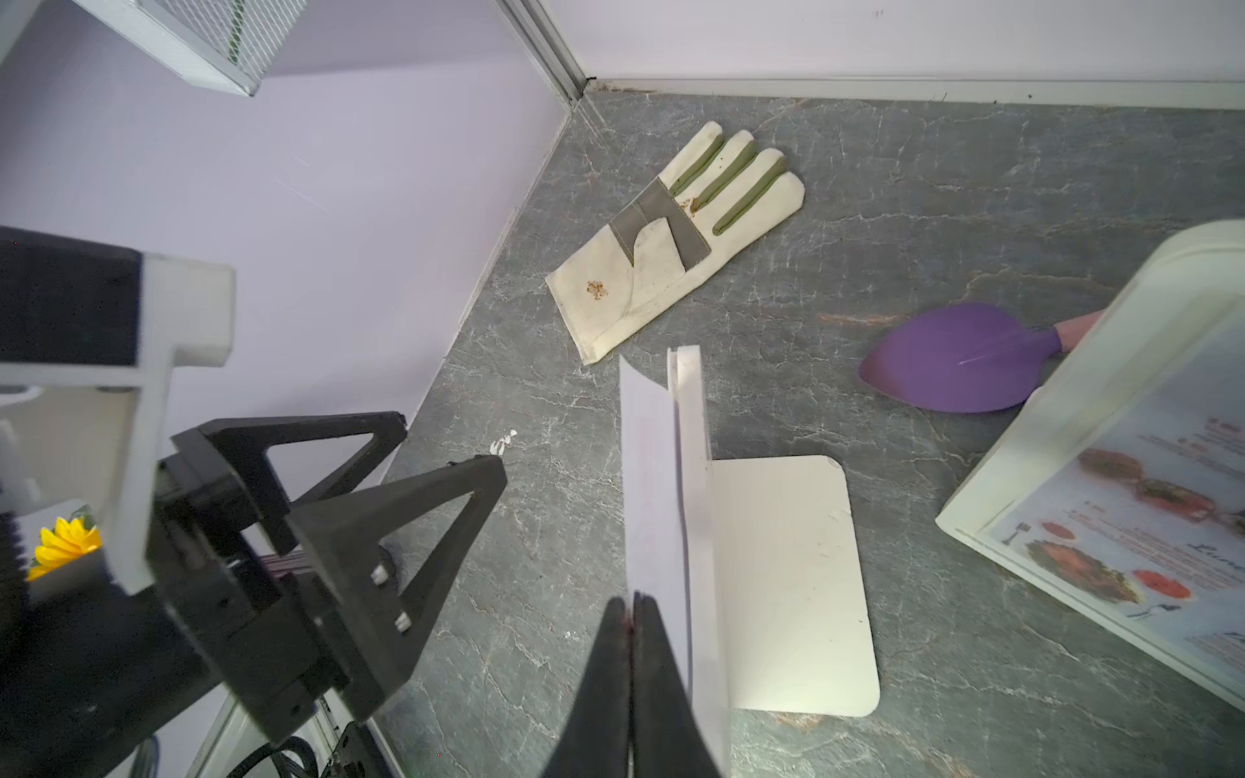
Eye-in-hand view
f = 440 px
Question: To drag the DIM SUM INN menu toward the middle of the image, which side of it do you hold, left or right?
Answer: Left.

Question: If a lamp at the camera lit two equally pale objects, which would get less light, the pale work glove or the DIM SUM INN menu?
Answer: The pale work glove.

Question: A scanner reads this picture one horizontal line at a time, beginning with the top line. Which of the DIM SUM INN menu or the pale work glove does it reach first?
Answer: The pale work glove.

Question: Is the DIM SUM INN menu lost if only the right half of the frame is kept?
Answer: No.

